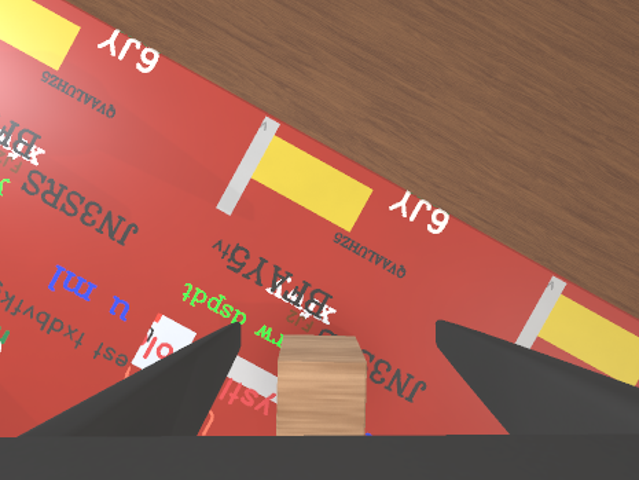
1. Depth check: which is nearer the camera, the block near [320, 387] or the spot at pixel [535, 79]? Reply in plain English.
Looks like the block near [320, 387].
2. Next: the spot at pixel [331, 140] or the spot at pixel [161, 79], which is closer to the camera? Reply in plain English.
The nearer one is the spot at pixel [161, 79].
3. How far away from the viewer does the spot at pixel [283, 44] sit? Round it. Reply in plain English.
The spot at pixel [283, 44] sits about 110 centimetres away.
